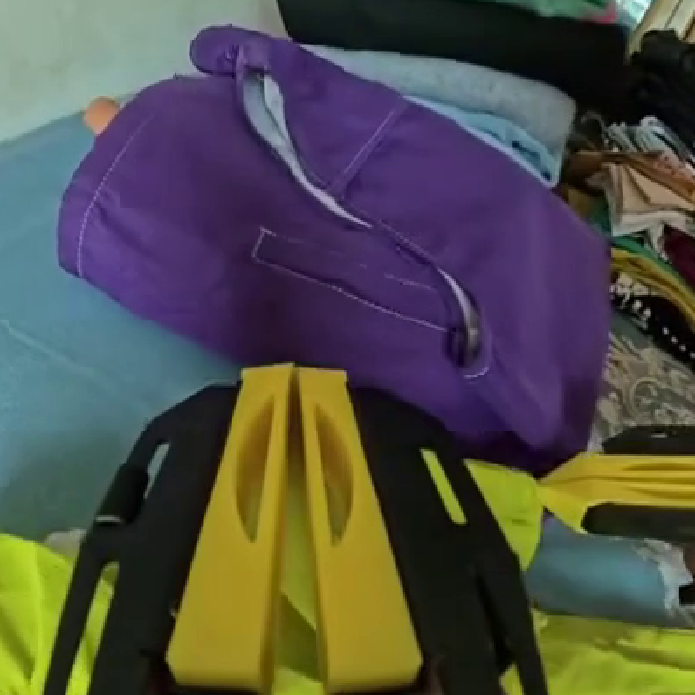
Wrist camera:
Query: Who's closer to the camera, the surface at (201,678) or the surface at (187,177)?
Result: The surface at (201,678).
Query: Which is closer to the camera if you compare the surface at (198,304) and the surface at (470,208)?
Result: The surface at (198,304).
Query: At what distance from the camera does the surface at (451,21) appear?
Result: 42.5 centimeters.
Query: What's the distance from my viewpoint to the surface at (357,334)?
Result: 29.3 centimeters.
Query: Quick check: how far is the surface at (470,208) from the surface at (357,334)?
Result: 15.1 centimeters.
